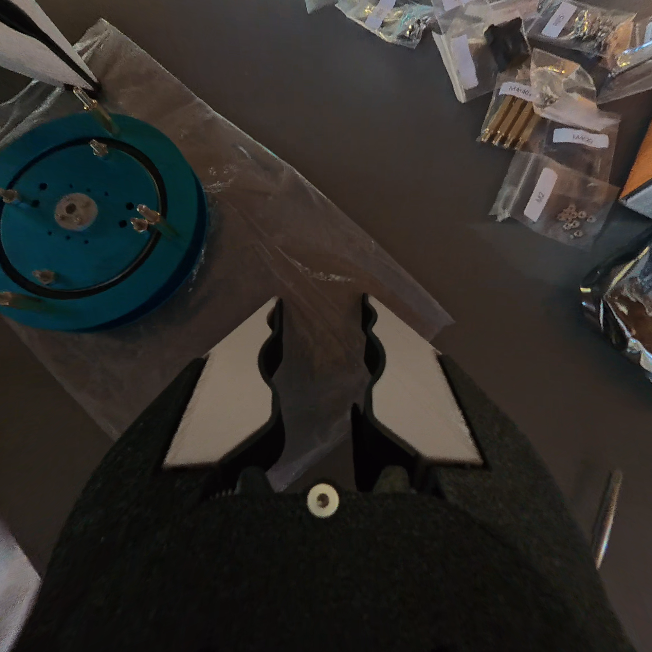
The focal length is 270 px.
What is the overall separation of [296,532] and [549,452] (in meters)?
0.15

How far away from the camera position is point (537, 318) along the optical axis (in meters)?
0.15

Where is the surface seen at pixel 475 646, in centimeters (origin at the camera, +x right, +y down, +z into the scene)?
(2.0, 4.3, 3.7)

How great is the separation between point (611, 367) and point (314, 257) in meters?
0.17

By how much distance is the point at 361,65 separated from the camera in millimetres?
180

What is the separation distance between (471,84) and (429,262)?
4.72 inches

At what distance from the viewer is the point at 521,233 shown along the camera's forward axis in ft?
0.52

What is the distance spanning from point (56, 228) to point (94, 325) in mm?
56

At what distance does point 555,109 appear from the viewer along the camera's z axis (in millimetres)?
162

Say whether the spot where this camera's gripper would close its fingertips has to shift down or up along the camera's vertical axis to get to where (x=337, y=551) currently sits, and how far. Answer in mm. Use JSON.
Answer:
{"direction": "down", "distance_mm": 52}

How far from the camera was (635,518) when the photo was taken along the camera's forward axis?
5.19 inches

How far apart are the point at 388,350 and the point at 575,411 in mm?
122

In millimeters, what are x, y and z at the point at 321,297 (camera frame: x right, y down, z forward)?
(-2, -16, 155)

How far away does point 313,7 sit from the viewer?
0.19 m

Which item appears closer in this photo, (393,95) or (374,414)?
(374,414)

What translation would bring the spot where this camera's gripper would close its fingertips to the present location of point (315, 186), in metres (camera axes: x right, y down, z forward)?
(-0.006, -0.070, 0.015)

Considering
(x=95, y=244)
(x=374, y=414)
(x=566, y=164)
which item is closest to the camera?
(x=374, y=414)

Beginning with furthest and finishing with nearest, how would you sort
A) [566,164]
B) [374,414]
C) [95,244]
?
[566,164] → [95,244] → [374,414]

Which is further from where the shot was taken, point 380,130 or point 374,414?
point 380,130

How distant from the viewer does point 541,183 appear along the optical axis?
15.7 cm

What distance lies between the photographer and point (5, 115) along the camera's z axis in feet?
0.59

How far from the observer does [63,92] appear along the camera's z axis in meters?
0.18

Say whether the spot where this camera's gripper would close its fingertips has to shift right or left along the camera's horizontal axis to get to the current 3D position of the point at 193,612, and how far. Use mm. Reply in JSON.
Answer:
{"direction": "left", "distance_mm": 18}

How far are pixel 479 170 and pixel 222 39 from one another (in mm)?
194

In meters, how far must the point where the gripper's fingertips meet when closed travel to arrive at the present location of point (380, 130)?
0.12

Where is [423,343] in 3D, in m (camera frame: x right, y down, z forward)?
(0.035, 0.006, 0.099)
